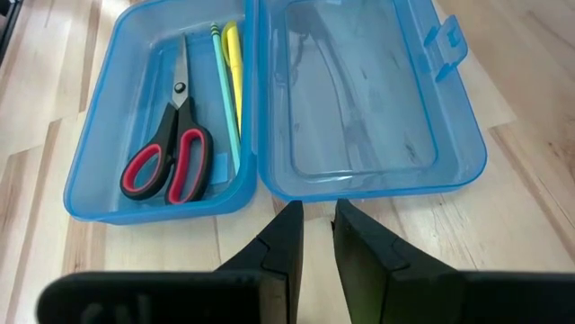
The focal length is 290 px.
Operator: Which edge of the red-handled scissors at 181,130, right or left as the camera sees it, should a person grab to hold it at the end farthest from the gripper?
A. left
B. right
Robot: A
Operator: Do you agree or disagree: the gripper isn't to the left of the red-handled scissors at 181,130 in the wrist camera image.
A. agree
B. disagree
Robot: A
